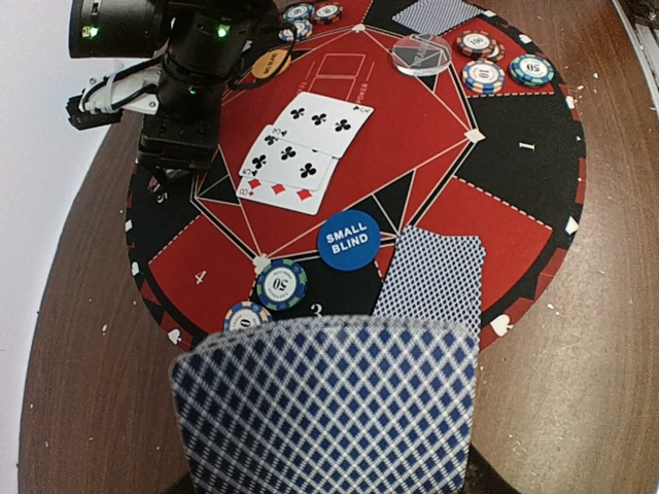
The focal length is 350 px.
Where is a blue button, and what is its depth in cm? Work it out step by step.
Pixel: (348, 239)
Edges: (318, 240), (379, 240)
Apparent size = 379 − 318 = 61 px
True size ≈ 4.7 cm
Distance from the camera = focal length × true size ÷ apparent size = 350 × 4.7 ÷ 61 = 27.0 cm
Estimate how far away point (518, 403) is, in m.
0.20
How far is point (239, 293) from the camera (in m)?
0.27
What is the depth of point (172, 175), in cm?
32.4
